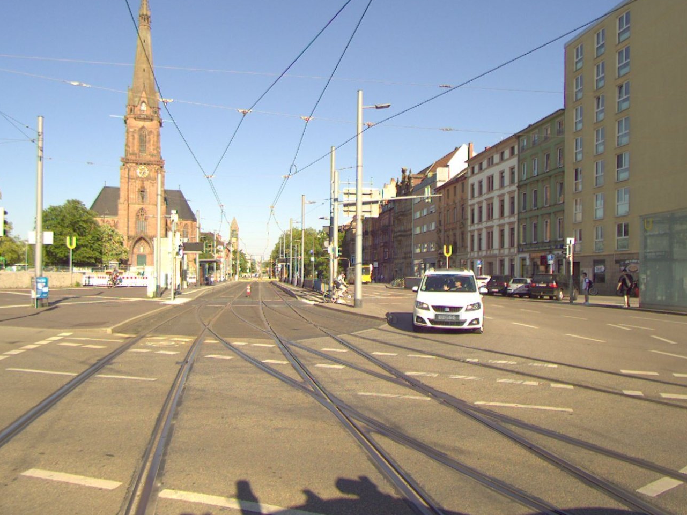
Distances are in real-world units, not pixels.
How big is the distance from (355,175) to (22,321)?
45.6ft

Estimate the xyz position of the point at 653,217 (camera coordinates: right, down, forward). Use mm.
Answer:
(13665, -1675, 24894)

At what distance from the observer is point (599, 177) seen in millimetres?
46997

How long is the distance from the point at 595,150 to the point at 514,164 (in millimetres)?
14411

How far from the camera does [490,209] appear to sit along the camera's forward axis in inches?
2650

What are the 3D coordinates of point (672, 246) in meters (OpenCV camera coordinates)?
(13.86, -0.44, 23.83)

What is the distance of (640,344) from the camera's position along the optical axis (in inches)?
454

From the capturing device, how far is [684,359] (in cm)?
985

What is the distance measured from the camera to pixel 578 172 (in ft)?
164

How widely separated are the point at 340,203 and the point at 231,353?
21.1 metres

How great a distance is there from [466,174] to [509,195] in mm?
12978

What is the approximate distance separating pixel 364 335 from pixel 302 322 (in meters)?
3.51

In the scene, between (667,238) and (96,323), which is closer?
(96,323)

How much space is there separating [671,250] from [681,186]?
57.4 ft

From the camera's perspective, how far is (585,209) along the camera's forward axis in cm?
4887

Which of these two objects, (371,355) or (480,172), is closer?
(371,355)

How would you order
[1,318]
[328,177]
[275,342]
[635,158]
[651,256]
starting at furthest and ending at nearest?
[635,158], [328,177], [651,256], [1,318], [275,342]

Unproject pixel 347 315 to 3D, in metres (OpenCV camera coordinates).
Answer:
(0.12, 1.97, 18.79)

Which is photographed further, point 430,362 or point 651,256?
point 651,256

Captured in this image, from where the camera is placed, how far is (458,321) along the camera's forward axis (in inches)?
553

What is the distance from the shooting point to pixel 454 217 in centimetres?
7912

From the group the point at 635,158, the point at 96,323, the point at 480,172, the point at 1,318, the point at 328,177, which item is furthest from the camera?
the point at 480,172

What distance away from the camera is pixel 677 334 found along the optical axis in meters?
13.3
